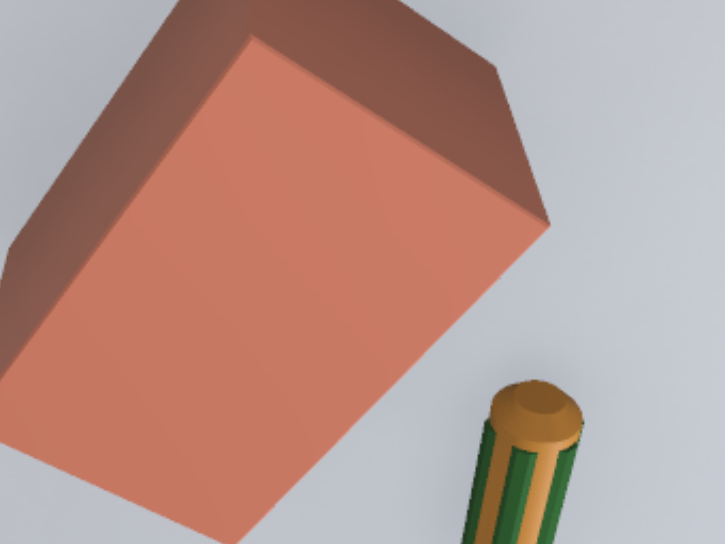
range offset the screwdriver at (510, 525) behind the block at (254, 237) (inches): 2.5
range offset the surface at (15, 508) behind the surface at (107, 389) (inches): 2.5
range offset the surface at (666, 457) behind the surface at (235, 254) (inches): 3.0
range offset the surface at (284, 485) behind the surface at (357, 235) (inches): 0.8
